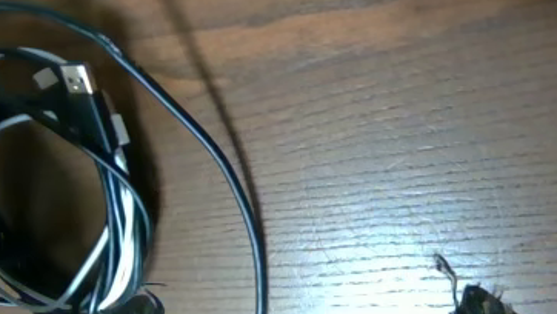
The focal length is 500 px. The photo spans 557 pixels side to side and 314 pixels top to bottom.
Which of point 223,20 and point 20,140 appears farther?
point 20,140

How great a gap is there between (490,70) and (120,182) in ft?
0.523

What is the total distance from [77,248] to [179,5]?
0.140 metres

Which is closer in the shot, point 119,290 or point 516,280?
point 516,280

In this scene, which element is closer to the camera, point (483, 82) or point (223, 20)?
point (483, 82)

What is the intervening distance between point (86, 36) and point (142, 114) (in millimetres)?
46

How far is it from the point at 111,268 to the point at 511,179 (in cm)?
17.8

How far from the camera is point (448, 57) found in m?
0.180

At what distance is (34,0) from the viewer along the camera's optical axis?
24.5 cm

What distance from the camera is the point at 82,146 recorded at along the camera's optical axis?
22.3 centimetres

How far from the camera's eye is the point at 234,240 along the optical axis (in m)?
0.230

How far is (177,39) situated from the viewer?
22.0 cm

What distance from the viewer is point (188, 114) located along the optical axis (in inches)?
8.75

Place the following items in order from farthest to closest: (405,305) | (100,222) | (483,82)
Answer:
(100,222), (405,305), (483,82)

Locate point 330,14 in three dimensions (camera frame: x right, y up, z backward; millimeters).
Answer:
(20, 55, -193)

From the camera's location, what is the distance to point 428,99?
18.5 cm

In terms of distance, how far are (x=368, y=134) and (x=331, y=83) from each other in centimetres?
2.5

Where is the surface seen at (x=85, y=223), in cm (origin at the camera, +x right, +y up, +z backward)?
(-10.0, -3.5, -26.2)

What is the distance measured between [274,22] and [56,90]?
108 millimetres

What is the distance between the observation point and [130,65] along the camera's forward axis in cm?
22.4

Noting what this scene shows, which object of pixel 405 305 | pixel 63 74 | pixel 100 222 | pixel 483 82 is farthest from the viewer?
pixel 100 222

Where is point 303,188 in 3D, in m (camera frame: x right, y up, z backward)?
(0.011, -0.013, -0.212)

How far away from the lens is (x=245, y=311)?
0.773ft
